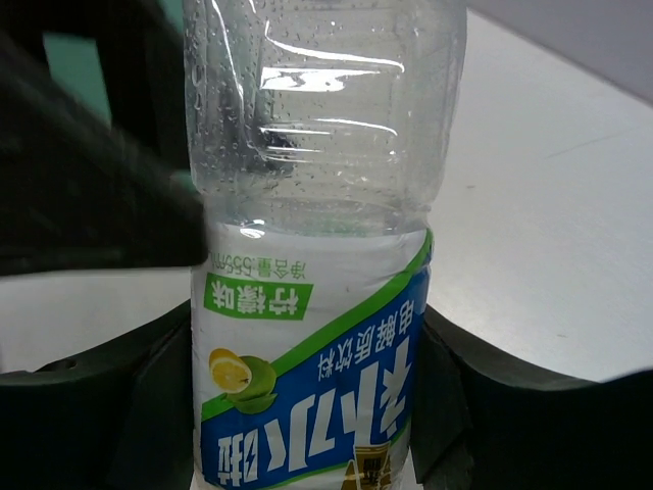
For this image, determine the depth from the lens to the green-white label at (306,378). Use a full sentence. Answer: The depth of the green-white label at (306,378) is 81 millimeters.
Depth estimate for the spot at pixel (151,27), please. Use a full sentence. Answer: The distance from the camera to the spot at pixel (151,27) is 144 millimeters.
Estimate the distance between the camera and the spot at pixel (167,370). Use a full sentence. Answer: In this image, the depth of the spot at pixel (167,370) is roughly 92 millimeters.
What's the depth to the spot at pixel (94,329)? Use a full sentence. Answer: The spot at pixel (94,329) appears at a camera distance of 452 millimeters.
